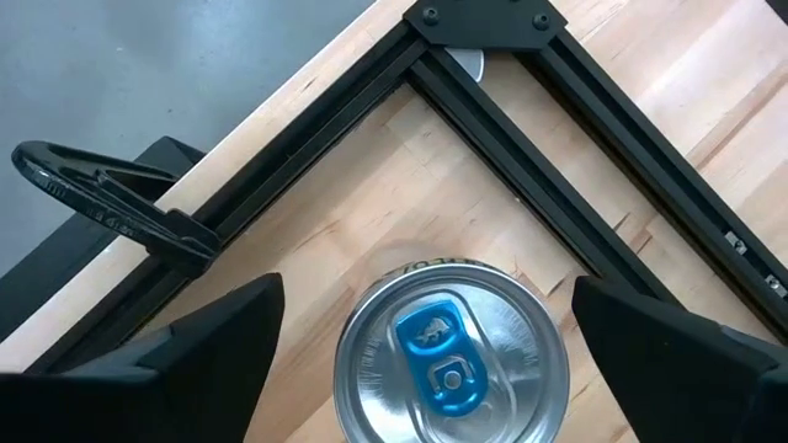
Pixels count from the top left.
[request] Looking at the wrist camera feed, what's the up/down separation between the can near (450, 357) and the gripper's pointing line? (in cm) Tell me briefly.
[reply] It's 0.5 cm down.
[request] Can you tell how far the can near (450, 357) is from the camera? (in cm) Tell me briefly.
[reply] Somewhere near 9.0 cm.
